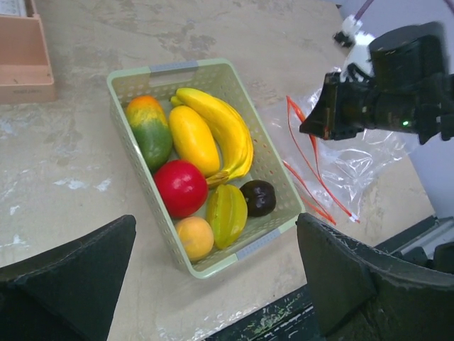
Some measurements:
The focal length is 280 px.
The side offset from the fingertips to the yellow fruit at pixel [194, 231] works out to 3.9 cm left.
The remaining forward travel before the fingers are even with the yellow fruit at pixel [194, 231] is 11.0 cm.
